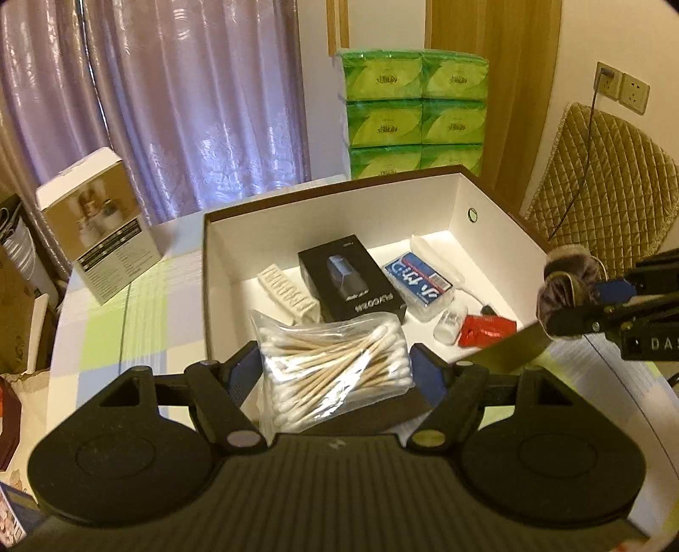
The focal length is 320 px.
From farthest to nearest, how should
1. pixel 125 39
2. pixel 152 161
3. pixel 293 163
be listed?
pixel 293 163 → pixel 152 161 → pixel 125 39

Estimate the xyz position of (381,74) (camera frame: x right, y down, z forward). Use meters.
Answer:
(0.071, -0.306, 0.422)

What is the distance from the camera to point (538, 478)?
0.041 m

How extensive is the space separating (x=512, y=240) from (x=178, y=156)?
130.8cm

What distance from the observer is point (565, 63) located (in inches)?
22.43

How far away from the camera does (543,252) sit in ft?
0.934

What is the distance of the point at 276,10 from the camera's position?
88.6 centimetres

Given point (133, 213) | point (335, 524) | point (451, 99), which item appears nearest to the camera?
point (335, 524)

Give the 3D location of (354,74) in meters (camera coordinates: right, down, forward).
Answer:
(0.028, -0.301, 0.418)

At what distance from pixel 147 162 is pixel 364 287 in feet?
3.992

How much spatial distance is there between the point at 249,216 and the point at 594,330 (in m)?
0.344

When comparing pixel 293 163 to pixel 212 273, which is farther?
pixel 293 163

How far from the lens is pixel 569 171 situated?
66.9 cm

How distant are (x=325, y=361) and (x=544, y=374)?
0.091 metres

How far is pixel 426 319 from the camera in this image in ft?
1.155

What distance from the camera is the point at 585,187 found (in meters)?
0.638

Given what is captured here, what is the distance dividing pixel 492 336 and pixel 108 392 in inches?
13.43

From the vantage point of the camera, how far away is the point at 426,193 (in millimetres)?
404

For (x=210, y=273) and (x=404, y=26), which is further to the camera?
(x=404, y=26)

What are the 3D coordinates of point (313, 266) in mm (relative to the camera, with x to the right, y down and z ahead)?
(-26, -5, 366)

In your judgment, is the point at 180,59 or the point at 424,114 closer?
the point at 424,114

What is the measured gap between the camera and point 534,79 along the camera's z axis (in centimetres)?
61.5

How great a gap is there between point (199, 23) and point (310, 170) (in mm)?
854
